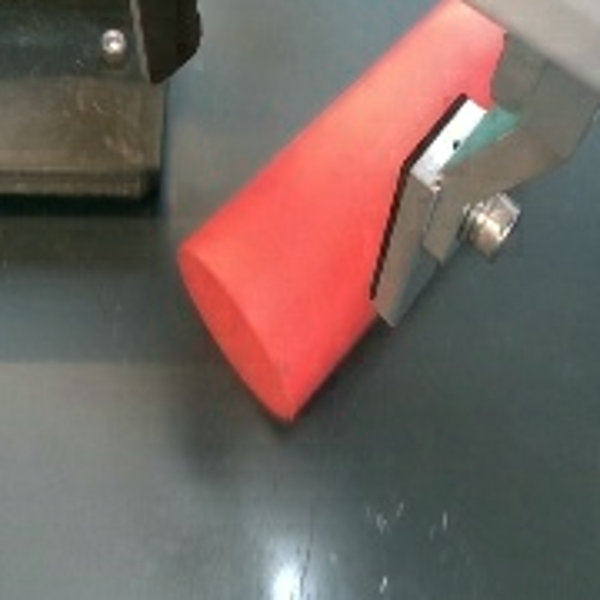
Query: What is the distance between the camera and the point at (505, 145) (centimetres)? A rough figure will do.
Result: 10 cm
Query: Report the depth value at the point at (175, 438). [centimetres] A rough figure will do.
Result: 16 cm
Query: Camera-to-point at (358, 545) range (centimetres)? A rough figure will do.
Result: 16 cm
